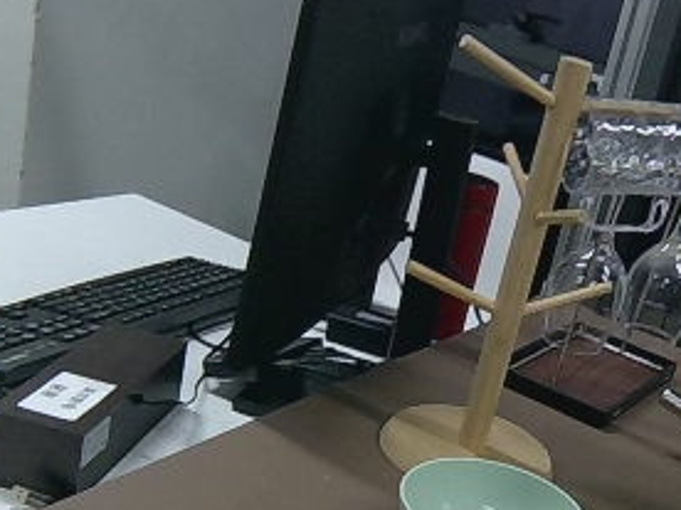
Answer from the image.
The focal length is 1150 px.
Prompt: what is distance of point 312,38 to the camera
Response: around 36 in

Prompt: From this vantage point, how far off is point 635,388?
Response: around 45 in

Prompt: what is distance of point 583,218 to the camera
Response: around 34 in

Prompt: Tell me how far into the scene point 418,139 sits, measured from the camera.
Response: around 50 in

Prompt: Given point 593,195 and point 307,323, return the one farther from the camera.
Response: point 307,323

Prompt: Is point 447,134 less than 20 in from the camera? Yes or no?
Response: no

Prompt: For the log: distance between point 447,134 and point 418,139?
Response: around 4 in

